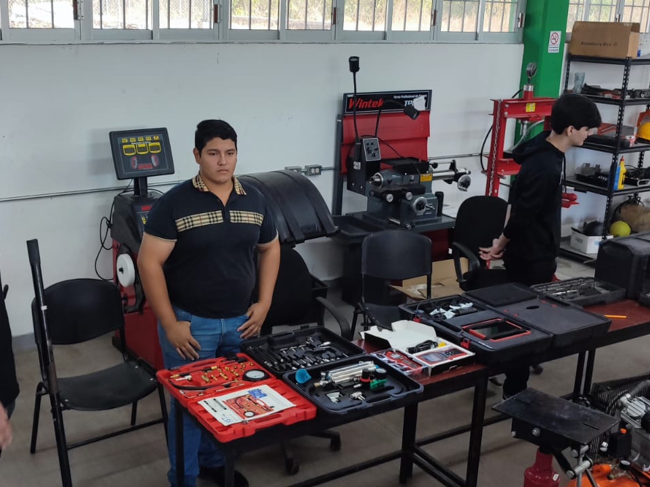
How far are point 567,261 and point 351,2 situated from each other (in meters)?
2.73

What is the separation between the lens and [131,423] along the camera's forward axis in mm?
3343

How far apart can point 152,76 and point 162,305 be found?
6.41ft

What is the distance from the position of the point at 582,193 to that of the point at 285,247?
3.85m

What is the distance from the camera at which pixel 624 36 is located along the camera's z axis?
5.63m

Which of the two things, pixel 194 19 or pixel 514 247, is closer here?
pixel 514 247

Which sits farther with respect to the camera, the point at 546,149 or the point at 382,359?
the point at 546,149

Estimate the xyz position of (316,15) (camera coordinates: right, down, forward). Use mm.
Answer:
(-55, -1426, 4761)

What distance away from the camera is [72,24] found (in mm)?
3925

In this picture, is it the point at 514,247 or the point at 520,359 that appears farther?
the point at 514,247

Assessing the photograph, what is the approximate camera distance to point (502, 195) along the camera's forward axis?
236 inches

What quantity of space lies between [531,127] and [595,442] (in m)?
3.71

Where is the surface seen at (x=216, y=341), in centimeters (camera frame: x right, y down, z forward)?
(-38, 35, 266)

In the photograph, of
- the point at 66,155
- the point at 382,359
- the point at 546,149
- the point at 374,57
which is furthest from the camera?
the point at 374,57

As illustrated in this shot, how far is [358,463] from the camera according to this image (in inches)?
119

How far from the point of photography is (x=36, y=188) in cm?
392

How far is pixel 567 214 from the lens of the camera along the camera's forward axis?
6570mm

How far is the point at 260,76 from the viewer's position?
4.49 metres

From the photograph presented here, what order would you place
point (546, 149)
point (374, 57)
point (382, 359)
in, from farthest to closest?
point (374, 57) > point (546, 149) > point (382, 359)

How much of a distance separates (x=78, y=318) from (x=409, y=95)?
9.44ft

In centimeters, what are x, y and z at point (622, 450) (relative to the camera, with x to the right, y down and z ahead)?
(92, 65, 244)

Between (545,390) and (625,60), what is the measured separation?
294cm

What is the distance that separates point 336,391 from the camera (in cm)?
223
